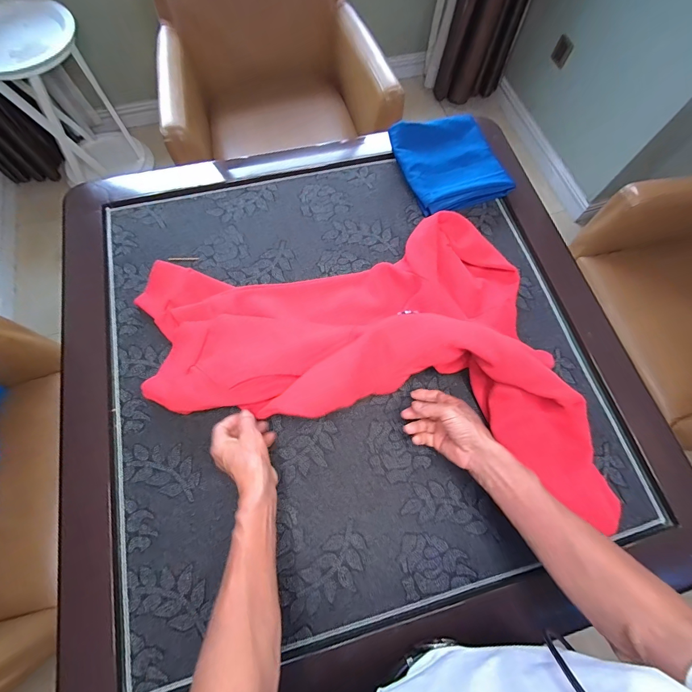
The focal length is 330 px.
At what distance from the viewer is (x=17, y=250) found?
134.0 cm

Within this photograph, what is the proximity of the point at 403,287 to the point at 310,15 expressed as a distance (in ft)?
3.319

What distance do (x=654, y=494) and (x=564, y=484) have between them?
6.55 inches

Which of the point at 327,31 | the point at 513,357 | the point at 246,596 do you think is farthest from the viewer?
the point at 327,31

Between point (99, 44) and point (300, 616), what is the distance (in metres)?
2.107

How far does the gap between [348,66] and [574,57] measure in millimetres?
951

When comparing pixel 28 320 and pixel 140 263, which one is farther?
pixel 28 320

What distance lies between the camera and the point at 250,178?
0.690m

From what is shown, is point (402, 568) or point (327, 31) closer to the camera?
point (402, 568)

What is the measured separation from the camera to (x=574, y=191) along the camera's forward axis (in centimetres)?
147.5

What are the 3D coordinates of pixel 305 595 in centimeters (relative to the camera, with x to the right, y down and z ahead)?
(-5.4, 33.6, 45.1)

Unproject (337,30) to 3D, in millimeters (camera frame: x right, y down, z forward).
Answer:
(-25, -957, 1017)

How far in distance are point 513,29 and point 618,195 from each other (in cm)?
107.9

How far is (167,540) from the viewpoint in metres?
0.470

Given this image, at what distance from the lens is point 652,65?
1.090m

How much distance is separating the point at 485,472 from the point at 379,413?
183 mm

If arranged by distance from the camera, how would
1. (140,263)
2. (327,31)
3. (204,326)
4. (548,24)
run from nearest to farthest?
(204,326) → (140,263) → (327,31) → (548,24)

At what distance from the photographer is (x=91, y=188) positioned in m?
0.655

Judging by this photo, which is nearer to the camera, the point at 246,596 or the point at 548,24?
the point at 246,596

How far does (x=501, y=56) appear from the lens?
1503 mm

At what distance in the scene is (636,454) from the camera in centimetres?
51.9

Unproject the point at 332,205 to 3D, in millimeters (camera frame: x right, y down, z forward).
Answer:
(-28, -282, 674)

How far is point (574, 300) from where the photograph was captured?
23.71 inches
